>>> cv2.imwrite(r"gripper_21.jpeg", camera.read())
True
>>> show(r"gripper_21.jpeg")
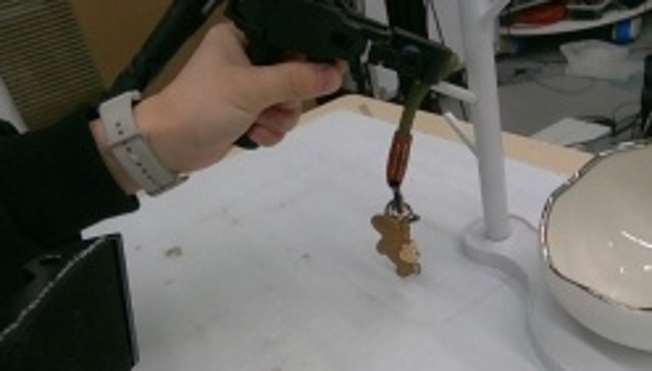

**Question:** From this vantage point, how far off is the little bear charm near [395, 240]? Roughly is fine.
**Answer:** 42 cm

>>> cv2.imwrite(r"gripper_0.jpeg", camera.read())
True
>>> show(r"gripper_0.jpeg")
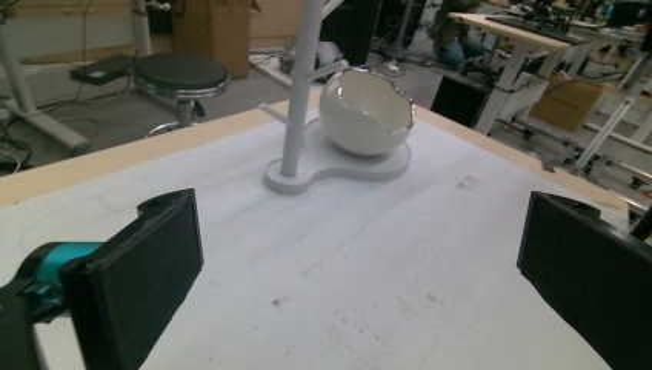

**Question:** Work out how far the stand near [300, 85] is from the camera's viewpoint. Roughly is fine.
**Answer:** 34 cm

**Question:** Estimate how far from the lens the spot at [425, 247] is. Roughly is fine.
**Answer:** 37 cm

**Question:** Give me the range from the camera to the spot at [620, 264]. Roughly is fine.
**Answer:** 6 cm

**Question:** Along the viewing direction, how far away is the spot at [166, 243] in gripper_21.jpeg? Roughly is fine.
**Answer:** 62 cm

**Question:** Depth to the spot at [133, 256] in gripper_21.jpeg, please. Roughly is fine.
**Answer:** 62 cm

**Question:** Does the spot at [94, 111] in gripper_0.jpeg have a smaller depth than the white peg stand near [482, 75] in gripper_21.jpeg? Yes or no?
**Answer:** no

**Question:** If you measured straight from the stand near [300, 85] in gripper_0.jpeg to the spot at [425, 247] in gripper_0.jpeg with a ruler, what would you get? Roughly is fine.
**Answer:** 22 cm

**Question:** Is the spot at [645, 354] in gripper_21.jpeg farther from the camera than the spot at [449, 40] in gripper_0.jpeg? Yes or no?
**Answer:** no

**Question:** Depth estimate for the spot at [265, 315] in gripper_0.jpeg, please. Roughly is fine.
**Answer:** 27 cm

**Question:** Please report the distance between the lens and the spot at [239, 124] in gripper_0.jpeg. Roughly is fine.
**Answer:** 55 cm

